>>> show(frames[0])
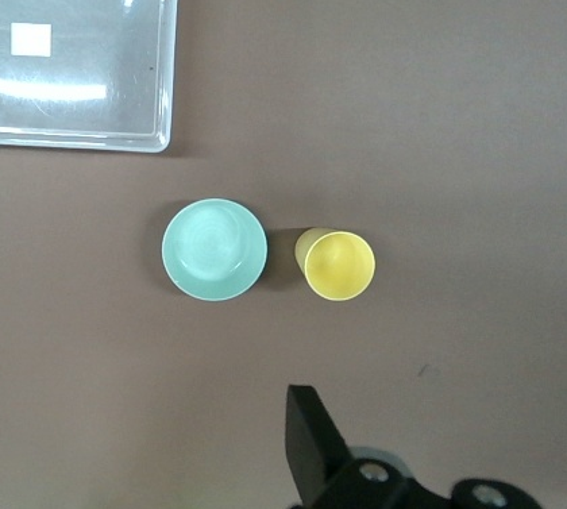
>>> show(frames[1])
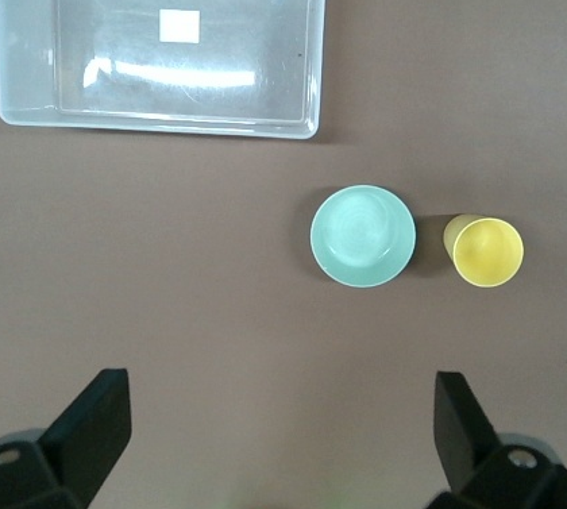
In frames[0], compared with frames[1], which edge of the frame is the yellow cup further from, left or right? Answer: right
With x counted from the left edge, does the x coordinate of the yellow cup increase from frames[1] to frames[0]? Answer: no
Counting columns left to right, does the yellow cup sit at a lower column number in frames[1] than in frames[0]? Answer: no
